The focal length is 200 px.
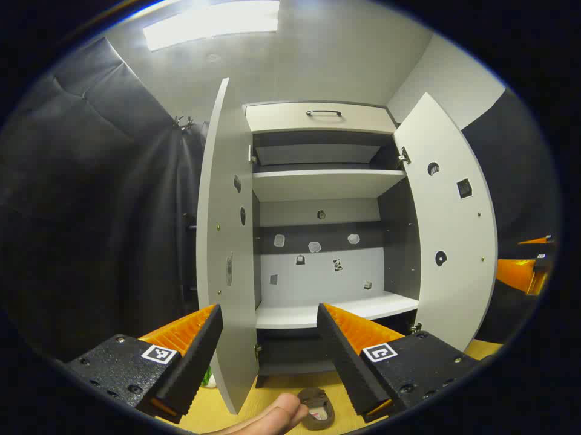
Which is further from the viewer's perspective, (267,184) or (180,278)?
(180,278)

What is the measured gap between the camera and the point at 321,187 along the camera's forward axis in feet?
2.04

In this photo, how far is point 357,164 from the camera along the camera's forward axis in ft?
2.52

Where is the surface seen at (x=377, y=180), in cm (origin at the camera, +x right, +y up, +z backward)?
(28.3, 13.4, -57.3)

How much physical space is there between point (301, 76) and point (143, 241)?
1.32m

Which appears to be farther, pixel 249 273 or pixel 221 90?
pixel 249 273

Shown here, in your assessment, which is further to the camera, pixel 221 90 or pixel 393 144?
pixel 393 144

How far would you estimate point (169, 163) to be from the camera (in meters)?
0.79

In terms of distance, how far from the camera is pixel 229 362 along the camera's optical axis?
0.19 metres

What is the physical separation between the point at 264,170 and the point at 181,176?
0.45 meters

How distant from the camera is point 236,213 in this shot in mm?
327

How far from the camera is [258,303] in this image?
1.958ft

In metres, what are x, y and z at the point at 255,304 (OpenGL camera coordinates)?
(-0.100, -0.300, -0.528)

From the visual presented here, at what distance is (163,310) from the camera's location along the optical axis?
0.56 m

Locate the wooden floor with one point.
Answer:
[275,386]

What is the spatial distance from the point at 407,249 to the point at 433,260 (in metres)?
0.14

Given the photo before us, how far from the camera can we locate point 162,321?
0.54 metres

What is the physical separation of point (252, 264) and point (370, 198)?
0.57 meters
